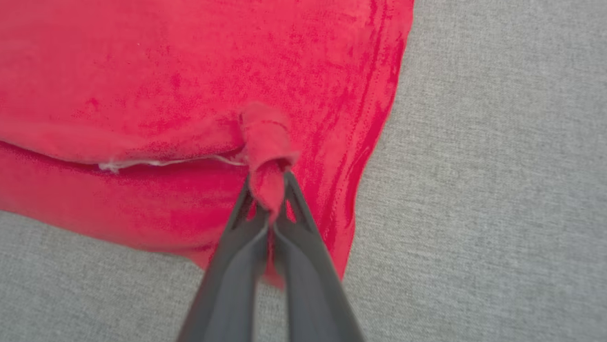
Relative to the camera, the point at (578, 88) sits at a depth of 7.6 inches.
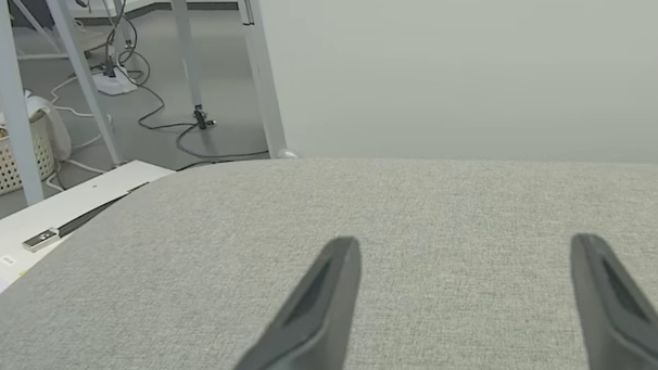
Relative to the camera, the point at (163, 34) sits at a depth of 103.9 inches.
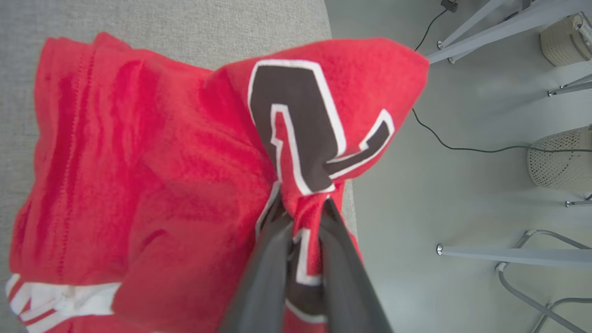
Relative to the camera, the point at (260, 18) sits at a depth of 9.4 inches.
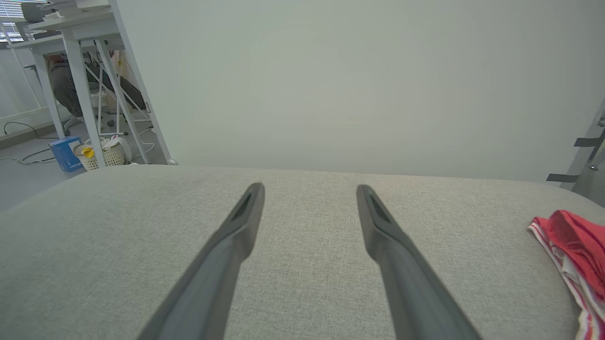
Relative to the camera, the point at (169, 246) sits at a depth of 11.0 inches.
